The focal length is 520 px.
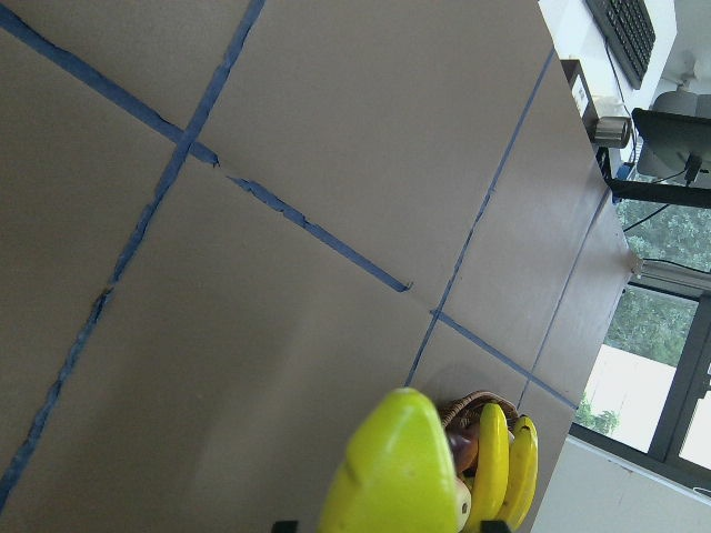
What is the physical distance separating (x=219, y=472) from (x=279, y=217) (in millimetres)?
222

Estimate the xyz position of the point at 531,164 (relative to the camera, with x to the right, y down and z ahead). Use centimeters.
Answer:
(25.0, -14.9, 73.6)

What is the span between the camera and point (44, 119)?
28.0 cm

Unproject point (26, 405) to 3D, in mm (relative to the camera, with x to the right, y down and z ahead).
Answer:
(-198, 82, 309)

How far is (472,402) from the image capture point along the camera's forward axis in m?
0.72

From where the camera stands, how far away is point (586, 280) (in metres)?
1.05

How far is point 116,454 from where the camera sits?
0.36m

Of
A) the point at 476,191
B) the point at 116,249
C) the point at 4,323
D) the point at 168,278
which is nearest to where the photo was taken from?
the point at 4,323

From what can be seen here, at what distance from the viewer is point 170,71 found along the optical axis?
1.064 ft

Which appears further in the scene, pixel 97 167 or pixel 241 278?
pixel 241 278

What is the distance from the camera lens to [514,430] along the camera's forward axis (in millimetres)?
777

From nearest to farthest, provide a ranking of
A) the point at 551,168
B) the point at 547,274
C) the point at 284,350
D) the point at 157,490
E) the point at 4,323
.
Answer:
the point at 4,323, the point at 157,490, the point at 284,350, the point at 551,168, the point at 547,274

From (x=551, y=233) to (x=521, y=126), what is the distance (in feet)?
0.78

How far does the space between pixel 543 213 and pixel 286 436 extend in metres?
0.54

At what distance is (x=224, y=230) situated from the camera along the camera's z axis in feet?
1.26

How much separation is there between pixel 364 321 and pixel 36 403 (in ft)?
0.99

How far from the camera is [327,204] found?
455mm

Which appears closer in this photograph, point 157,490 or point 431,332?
point 157,490

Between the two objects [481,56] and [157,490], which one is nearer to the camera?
[157,490]

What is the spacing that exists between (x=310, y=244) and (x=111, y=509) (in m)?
0.25

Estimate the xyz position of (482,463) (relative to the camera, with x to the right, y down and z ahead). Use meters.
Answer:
(0.168, 0.257, 0.685)

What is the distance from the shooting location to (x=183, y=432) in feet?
1.31

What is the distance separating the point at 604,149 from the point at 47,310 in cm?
104.9
